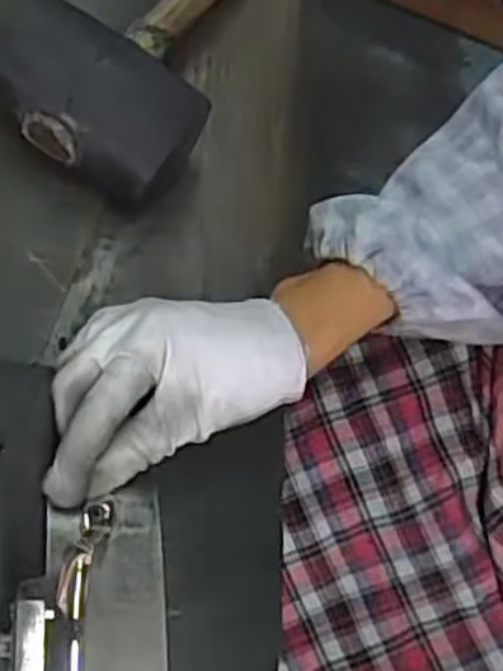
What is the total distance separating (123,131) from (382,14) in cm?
112.7

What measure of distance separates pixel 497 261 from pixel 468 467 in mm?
123

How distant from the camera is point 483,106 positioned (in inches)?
17.46

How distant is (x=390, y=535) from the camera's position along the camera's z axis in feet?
1.592

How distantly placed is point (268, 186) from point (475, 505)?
0.682 feet

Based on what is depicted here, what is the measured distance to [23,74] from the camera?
0.403m

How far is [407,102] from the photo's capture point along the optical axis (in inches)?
54.50

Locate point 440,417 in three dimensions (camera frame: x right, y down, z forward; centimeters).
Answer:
(10.2, 4.2, 49.5)

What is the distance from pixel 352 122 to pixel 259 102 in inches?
35.63

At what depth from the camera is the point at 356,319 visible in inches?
16.72

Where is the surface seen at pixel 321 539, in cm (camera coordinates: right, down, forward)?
(3.6, 10.9, 48.8)

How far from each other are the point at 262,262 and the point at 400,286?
84mm

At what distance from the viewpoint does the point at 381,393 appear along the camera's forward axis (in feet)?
1.608

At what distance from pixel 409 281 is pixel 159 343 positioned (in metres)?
0.125

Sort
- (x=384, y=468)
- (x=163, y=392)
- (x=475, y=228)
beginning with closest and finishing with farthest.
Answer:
(x=163, y=392) → (x=475, y=228) → (x=384, y=468)

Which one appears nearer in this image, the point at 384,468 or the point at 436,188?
the point at 436,188

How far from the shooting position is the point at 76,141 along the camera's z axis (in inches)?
16.07

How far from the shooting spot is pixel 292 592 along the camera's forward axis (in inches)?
19.39

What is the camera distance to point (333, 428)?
48.8 centimetres

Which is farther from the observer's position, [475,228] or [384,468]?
[384,468]

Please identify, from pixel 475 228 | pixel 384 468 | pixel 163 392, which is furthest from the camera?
pixel 384 468

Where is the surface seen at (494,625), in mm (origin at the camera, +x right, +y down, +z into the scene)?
(124, 149, 489)
